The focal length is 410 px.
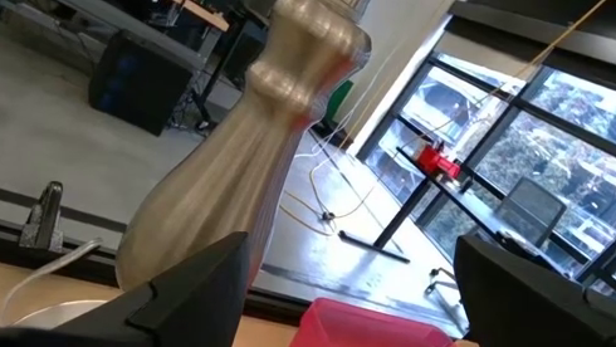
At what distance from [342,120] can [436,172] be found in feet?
8.688

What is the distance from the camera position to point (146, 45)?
2.401m

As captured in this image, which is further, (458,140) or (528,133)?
(458,140)

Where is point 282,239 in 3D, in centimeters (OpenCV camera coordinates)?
(-15.4, 39.5, 243.3)

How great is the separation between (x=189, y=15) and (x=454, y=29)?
11.394 ft

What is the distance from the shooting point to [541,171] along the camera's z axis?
3.636 m

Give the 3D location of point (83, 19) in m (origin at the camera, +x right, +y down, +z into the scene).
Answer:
(-1.435, -0.984, 2.615)

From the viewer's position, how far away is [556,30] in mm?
3720

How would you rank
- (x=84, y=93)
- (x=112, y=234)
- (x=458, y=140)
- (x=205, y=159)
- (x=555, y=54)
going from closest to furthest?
(x=205, y=159) < (x=112, y=234) < (x=84, y=93) < (x=555, y=54) < (x=458, y=140)

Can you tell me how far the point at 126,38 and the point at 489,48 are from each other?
3716 millimetres

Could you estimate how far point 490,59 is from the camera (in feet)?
14.302

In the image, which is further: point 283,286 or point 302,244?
point 302,244

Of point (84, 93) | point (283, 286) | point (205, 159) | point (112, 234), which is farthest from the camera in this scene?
point (84, 93)

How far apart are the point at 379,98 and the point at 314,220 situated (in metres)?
2.585

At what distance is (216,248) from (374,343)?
0.333m

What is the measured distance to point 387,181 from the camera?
479.9cm

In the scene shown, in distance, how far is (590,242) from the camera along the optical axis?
10.385 ft

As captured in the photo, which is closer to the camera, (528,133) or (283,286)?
(283,286)

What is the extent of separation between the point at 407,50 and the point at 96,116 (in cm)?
368.7

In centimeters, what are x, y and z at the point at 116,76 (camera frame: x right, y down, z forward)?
(-112.5, -57.1, 240.0)

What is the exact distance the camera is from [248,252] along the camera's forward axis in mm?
105

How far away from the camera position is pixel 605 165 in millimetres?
3251

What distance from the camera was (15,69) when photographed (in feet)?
7.533
